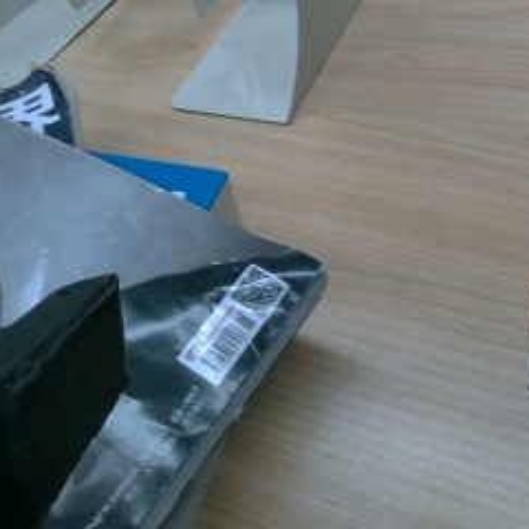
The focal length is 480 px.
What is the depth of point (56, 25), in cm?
39.0
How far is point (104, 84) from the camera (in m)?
0.33
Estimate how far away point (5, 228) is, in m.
0.18
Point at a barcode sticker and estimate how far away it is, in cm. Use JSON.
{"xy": [225, 333], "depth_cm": 14.2}
